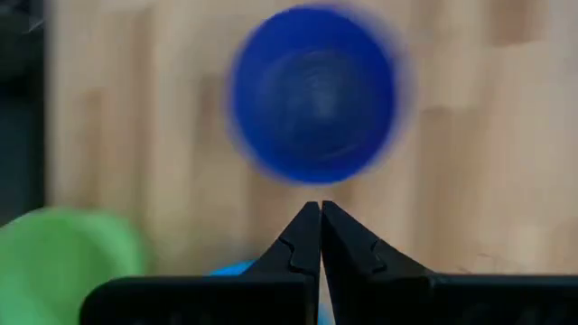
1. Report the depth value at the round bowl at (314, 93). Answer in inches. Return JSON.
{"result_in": 9.1}
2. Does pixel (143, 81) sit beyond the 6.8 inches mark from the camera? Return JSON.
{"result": true}
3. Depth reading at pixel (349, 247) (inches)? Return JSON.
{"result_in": 2.8}
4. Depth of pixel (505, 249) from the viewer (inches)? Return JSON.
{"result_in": 9.0}
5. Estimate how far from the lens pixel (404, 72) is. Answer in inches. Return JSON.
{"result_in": 8.9}
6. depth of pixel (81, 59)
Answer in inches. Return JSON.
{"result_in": 9.9}
